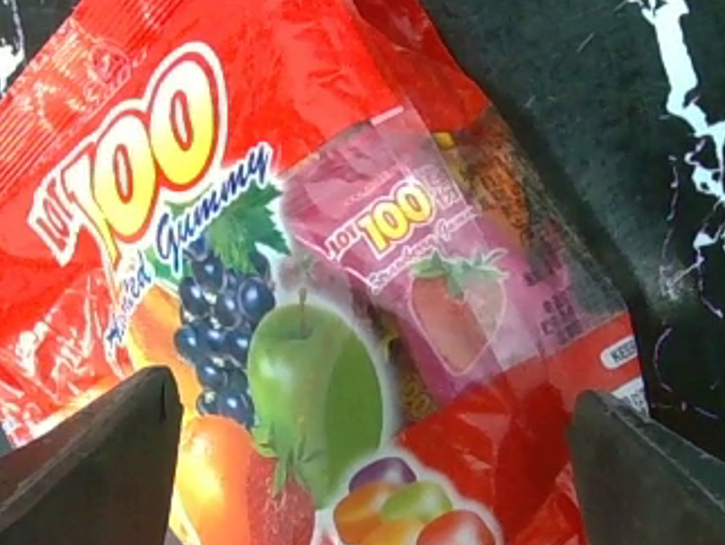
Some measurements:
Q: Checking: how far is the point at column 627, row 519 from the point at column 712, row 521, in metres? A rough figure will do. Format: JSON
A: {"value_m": 0.03}
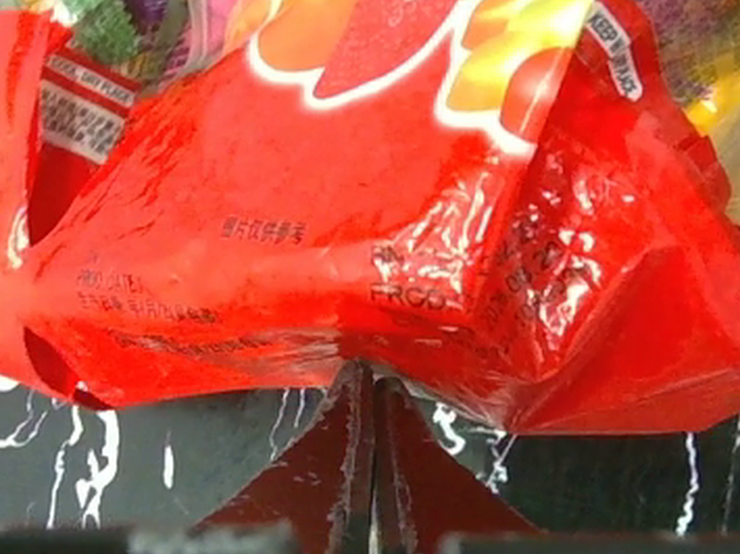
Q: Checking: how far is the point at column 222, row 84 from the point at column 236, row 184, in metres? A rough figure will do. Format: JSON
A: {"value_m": 0.02}
